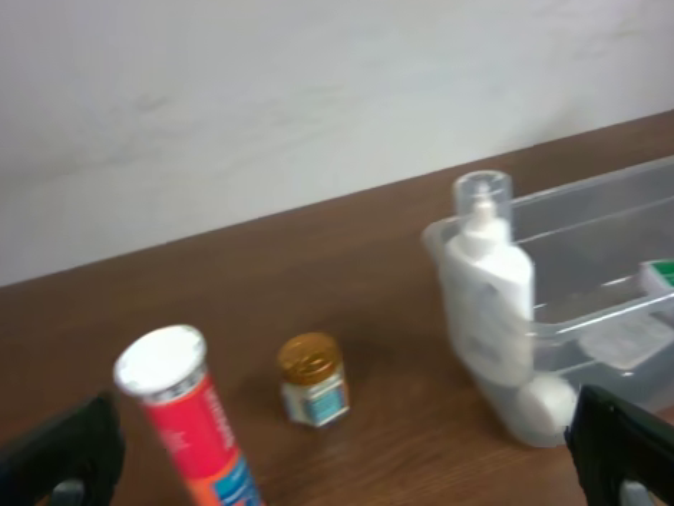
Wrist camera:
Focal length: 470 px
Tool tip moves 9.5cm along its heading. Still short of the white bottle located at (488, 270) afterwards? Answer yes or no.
Yes.
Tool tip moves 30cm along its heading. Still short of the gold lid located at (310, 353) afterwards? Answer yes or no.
No.
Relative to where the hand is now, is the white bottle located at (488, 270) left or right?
Right.
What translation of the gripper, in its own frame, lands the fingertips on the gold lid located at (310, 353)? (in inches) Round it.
Left 1in; down 5in; forward 7in.
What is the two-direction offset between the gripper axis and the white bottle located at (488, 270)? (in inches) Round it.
Right 3in; down 2in.
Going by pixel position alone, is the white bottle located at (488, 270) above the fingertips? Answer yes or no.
Yes.
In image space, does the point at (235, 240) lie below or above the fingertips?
Above.
